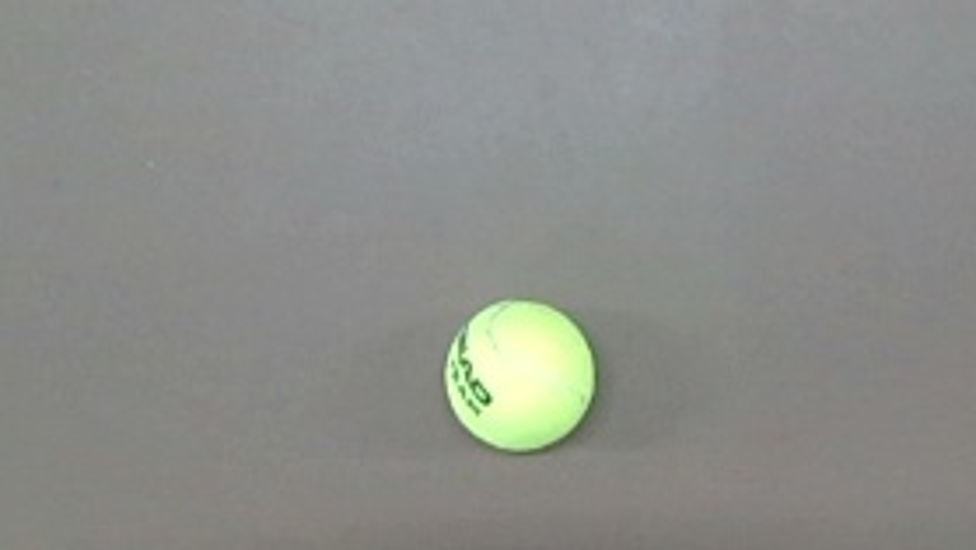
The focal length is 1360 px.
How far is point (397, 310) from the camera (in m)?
0.642
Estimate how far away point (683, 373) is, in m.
0.639
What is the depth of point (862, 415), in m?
0.637
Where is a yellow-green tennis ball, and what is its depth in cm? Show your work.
Position in the image: (522, 366)
Opposite edges: (521, 303), (521, 450)
Span in pixels = 450 - 303 = 147 px
Actual span: about 6.4 cm
Depth = focal length * actual span / span in pixels = 1360 * 6.4 / 147 = 59.2 cm
